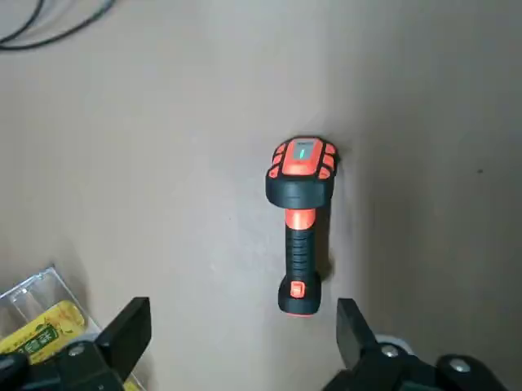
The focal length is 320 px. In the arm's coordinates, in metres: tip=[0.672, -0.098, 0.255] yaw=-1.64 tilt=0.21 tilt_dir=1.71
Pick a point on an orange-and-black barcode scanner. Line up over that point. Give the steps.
Orange-and-black barcode scanner: at (300, 220)
Spot straight below the gripper: (292, 219)
Offset right in the image ≈ 0.008 m
Offset up in the image ≈ 0.000 m
Image right, in the arm's axes = (cos(yaw), sin(yaw)) = (cos(-1.64), sin(-1.64)) = (-0.069, -0.998)
Image up, in the arm's axes = (-sin(yaw), cos(yaw)) = (0.998, -0.069)
Move = offset right × image right + offset up × image up = 0.008 × (-0.069, -0.998) + 0.000 × (0.998, -0.069) = (-0.001, -0.008) m
Target = tip + move = (0.672, -0.098) + (-0.001, -0.008) = (0.671, -0.106) m
Distance to move = √((-0.001)² + (-0.008)²) = 0.008 m
Lined up already (within 0.02 m)? 0.008 < 0.02, so yes
